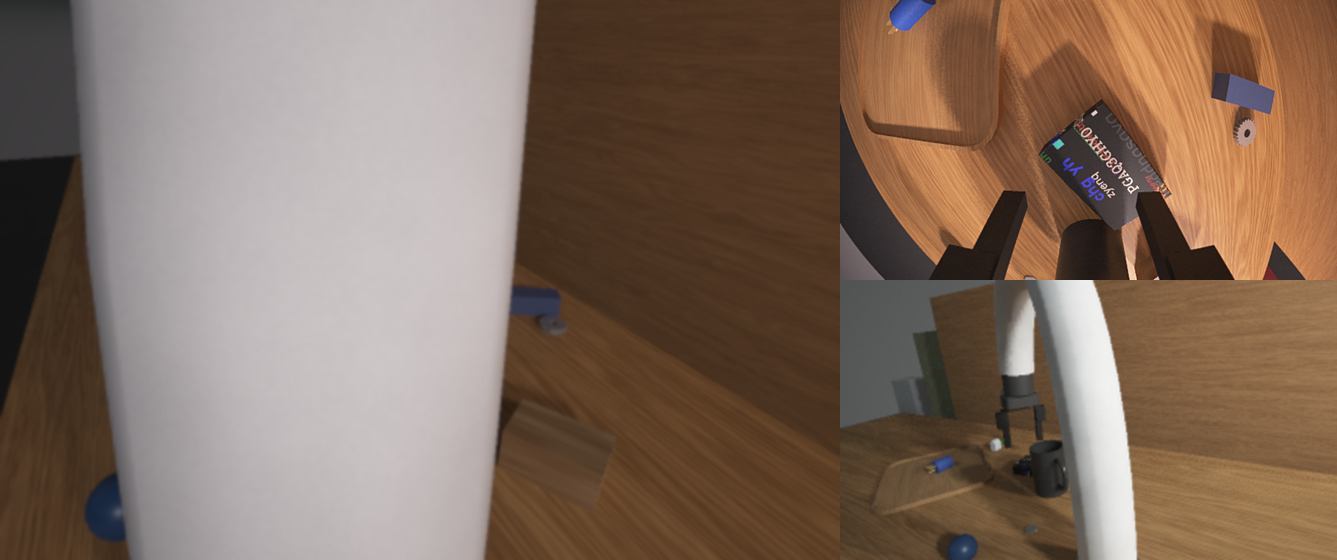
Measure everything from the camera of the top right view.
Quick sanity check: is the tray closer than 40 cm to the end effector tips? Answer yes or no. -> yes
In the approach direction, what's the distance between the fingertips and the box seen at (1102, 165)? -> 5.1 cm
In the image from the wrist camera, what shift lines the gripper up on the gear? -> right by 18.0 cm, up by 1.9 cm
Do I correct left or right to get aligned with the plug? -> left
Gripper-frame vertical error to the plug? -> up by 14.6 cm
